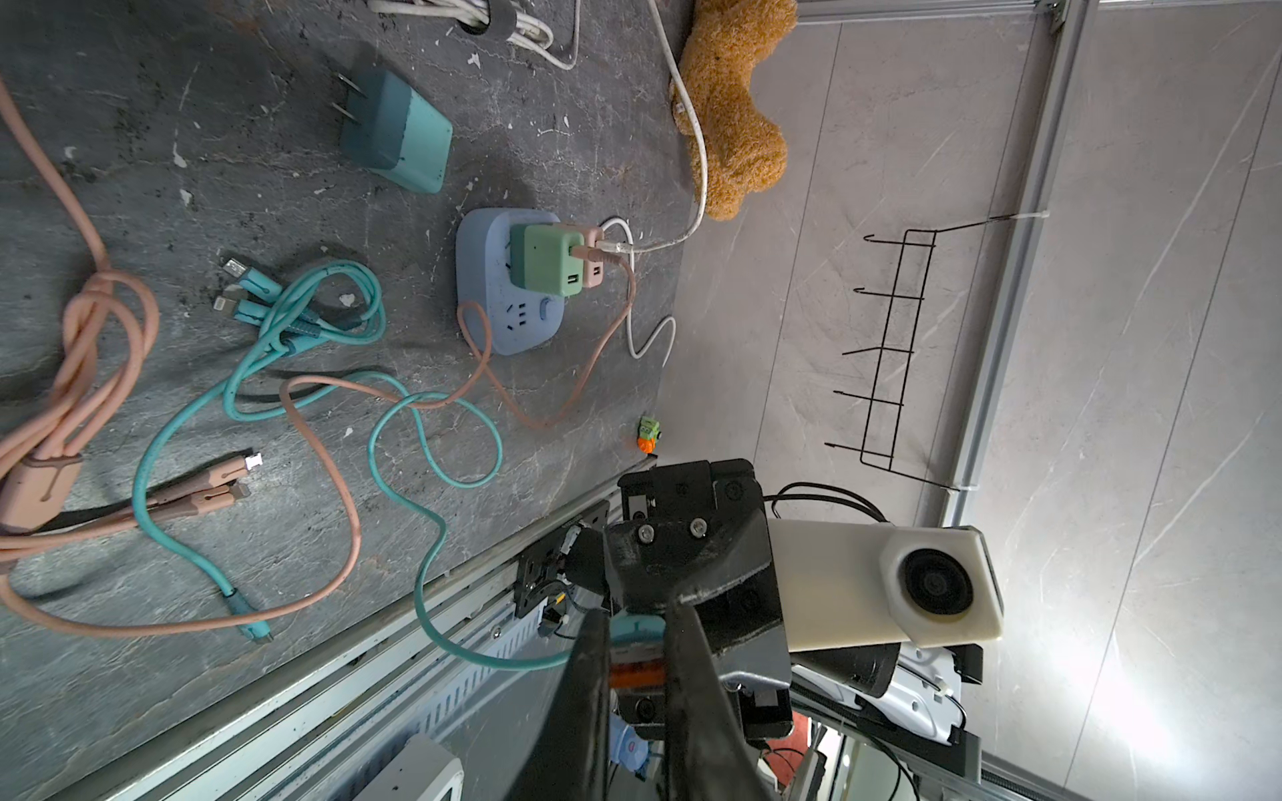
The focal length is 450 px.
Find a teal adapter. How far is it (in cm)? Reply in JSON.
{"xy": [398, 135], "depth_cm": 22.4}
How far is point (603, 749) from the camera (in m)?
0.062
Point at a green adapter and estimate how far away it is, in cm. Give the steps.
Position in the image: (545, 268)
Opposite edges: (510, 260), (583, 260)
Apparent span = 583 - 510 = 73 px
True span ≈ 5.1 cm
Distance from the camera = focal length · true span / apparent span = 450 · 5.1 / 73 = 31.4 cm
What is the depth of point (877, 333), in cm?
70.0
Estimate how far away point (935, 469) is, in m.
0.673
